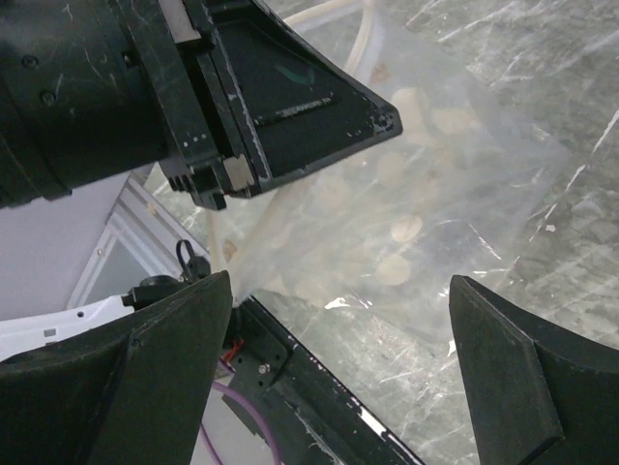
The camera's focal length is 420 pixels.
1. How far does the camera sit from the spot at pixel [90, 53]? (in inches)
4.9 in
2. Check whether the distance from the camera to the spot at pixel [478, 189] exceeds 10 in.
yes
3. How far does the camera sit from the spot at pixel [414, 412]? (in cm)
41.1 cm
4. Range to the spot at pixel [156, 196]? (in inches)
25.8 in
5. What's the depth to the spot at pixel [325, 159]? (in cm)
16.9 cm
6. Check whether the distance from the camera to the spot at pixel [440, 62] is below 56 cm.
yes
